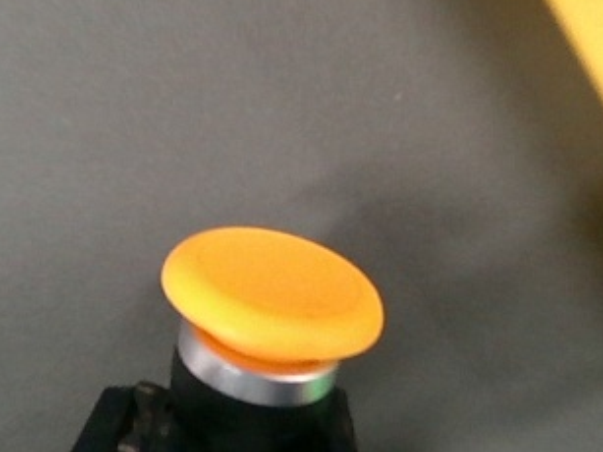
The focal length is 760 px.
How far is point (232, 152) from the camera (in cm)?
17.2
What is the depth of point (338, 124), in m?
0.170
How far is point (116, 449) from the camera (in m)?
0.137
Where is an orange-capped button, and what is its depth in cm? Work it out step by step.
Location: (272, 293)
Opposite edges: (163, 265), (380, 327)
Size in pixels = √((380 − 163)² + (327 − 265)²) = 226 px
True size ≈ 4.0 cm
Distance from the camera = focal length × true size ÷ size in pixels = 760 × 4.0 ÷ 226 = 13.5 cm
